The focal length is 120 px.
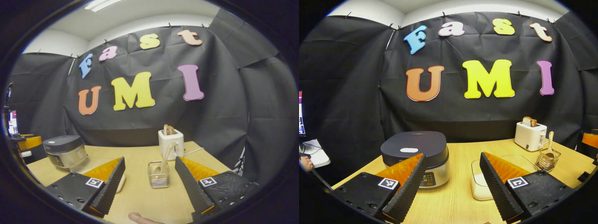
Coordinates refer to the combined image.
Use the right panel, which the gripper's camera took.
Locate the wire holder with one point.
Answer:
(548, 160)

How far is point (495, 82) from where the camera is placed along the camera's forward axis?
24.49 inches

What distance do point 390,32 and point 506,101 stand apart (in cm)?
133.3

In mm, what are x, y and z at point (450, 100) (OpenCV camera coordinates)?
(14, -79, 709)

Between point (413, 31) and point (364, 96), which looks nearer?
point (364, 96)

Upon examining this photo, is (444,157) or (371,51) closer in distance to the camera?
(444,157)

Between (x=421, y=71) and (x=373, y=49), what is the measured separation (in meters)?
0.577

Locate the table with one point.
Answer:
[449,205]

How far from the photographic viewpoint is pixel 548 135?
529 mm

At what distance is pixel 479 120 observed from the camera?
0.679 metres

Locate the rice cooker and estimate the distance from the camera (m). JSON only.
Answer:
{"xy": [418, 142], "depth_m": 0.327}

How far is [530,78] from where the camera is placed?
0.537 meters

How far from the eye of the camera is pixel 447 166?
11.43 inches

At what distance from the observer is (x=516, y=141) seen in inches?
23.20

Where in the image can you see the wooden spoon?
(550, 143)

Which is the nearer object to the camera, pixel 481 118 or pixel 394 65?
pixel 481 118

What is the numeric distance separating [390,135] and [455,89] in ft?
2.225

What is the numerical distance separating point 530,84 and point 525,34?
469 millimetres

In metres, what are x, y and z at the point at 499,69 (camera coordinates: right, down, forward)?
(0.310, -0.295, 0.599)

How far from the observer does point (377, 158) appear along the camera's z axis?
466mm

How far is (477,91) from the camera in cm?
66.6

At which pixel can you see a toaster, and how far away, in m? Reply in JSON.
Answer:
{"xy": [530, 134], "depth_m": 0.455}
